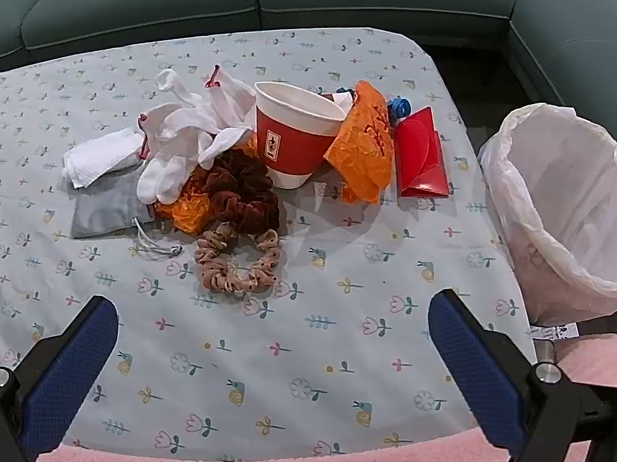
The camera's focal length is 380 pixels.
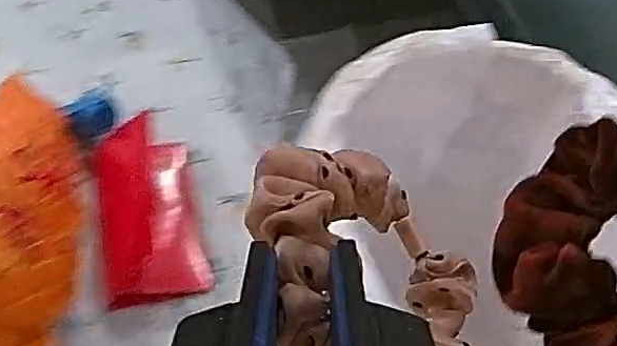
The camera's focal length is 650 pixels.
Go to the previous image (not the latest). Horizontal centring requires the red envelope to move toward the left.
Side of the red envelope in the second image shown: left.
